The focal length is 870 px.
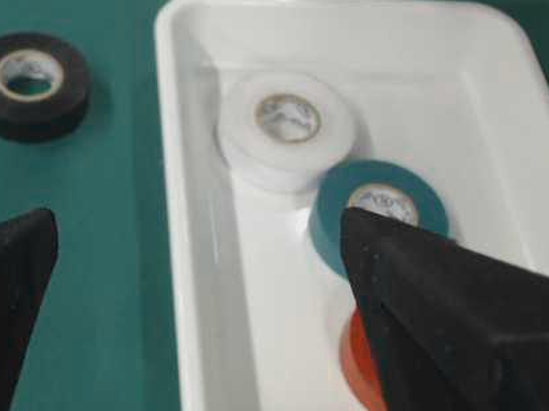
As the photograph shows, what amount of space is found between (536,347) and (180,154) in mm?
337

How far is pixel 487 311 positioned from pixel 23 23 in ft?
1.488

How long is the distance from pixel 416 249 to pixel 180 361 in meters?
0.251

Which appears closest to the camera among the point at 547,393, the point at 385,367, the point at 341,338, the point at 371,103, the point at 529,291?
the point at 547,393

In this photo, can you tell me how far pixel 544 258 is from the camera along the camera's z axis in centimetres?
47.3

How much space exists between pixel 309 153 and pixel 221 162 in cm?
4.8

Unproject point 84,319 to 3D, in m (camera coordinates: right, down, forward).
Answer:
(-0.089, 0.054, 0.403)

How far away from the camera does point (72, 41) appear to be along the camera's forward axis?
1.645 ft

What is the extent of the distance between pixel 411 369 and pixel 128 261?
31.1 centimetres

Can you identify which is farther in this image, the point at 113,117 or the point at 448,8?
the point at 448,8

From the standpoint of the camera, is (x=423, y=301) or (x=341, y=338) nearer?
(x=423, y=301)

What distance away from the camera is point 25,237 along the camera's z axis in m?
0.134

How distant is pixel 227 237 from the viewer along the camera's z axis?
0.445 meters

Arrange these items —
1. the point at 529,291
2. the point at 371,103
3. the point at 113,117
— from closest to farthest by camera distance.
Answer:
the point at 529,291 < the point at 113,117 < the point at 371,103

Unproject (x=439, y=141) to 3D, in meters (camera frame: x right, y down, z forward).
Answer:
(0.096, -0.037, 0.515)

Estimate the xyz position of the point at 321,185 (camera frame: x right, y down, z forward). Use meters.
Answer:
(0.025, -0.011, 0.458)

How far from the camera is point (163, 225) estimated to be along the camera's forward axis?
0.442 m

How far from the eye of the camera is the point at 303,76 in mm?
506

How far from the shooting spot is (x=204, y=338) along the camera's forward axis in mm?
385

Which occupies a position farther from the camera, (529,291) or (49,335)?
(49,335)

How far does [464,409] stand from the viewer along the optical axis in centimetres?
12.3

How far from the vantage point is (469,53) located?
0.538 m

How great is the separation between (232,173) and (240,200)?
18 mm
